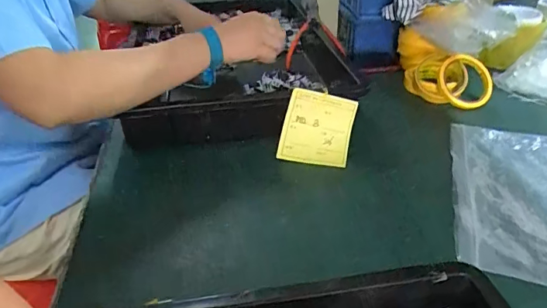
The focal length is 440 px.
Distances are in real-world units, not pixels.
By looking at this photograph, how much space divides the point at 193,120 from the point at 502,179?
42.0 cm

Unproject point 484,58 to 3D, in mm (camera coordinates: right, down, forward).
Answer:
(423, -192, 890)

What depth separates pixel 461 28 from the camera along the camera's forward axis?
819 millimetres

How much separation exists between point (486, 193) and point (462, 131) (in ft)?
0.48

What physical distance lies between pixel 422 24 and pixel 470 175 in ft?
1.35

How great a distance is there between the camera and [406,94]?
83.7 cm

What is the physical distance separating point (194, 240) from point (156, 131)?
7.99 inches

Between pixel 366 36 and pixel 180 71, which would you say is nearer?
pixel 180 71

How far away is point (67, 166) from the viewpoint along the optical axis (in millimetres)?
706

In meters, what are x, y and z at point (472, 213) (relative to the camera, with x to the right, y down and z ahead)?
(0.224, 0.067, 0.502)

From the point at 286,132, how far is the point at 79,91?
0.28m

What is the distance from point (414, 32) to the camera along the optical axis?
2.886 feet

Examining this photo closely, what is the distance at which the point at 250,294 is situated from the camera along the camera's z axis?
33.4 cm

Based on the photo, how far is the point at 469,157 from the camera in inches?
24.09

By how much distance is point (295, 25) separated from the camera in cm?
111.6

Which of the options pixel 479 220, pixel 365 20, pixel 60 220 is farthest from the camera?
pixel 365 20

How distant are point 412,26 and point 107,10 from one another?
25.43 inches

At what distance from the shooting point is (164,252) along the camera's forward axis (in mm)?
484

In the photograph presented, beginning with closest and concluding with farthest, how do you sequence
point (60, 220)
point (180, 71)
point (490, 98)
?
point (180, 71)
point (60, 220)
point (490, 98)

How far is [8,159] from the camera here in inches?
25.88

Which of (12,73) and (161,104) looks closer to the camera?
(12,73)

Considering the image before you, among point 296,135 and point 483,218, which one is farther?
point 296,135

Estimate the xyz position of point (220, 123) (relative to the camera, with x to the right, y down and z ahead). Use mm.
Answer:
(-76, -44, 633)
